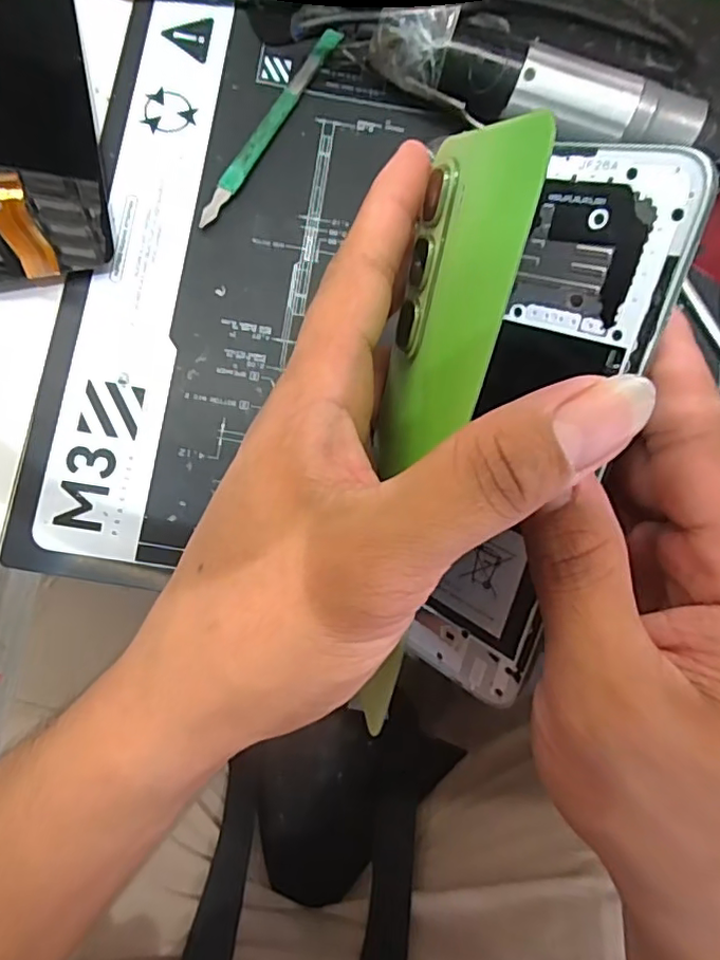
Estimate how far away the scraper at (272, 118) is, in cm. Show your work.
Opposite edges: (335, 30), (199, 228)
Physical size ≈ 11.0 cm
Size in the image = √((335 − 199)² + (228 − 30)²) = 240 px
Focal length ≈ 600 px
Depth = focal length × physical size ÷ size in the image = 600 × 11.0 ÷ 240 = 27.5 cm
